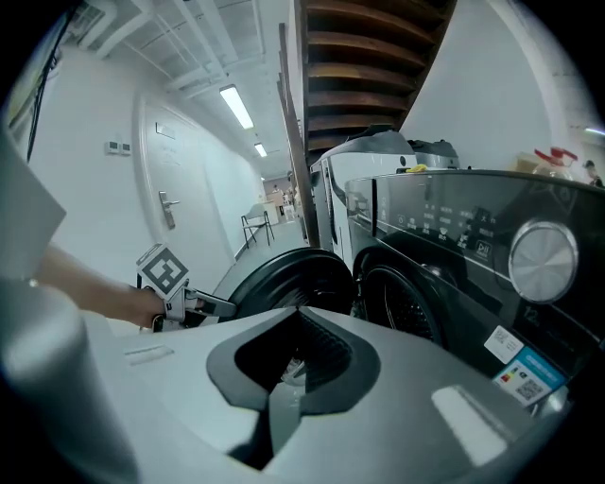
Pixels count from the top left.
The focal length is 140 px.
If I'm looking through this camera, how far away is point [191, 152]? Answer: 53.5in
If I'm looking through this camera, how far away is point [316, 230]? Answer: 71.0in
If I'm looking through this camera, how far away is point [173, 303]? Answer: 6.2in
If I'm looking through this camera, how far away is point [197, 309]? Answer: 7.6in
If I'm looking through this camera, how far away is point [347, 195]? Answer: 17.4in
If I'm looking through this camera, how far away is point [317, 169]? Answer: 35.5in
